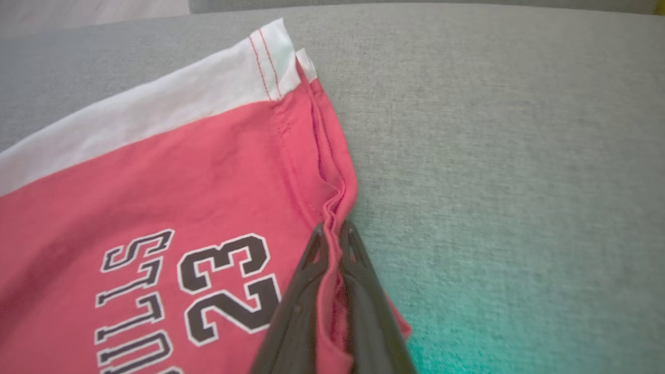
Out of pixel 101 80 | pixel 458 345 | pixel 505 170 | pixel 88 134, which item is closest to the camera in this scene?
pixel 458 345

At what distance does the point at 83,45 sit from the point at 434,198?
277mm

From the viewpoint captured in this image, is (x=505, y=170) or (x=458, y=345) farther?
(x=505, y=170)

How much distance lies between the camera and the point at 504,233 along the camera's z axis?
0.314ft

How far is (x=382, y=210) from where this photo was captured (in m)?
0.104

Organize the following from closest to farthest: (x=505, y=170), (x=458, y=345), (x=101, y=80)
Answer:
1. (x=458, y=345)
2. (x=505, y=170)
3. (x=101, y=80)

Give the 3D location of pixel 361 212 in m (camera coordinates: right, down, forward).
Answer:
(0.012, 0.011, 0.104)

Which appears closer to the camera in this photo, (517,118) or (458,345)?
(458,345)

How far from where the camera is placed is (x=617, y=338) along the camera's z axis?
0.255 ft

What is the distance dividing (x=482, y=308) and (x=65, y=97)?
10.17 inches

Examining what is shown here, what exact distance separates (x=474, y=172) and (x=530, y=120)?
0.040 metres

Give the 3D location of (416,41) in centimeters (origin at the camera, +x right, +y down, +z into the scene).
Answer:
(4.7, -8.1, 15.1)

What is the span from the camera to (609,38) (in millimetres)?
142

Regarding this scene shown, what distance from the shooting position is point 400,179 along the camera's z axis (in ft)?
0.359

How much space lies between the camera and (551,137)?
0.369 feet

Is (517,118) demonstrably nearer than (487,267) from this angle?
No

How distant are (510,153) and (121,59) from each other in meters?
0.241

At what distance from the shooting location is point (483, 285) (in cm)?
8.9

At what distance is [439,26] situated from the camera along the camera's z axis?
6.18 inches

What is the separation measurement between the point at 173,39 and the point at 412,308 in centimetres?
22.0

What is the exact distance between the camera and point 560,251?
0.300 feet

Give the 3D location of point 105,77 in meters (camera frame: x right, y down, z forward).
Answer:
(-0.148, -0.071, 0.169)
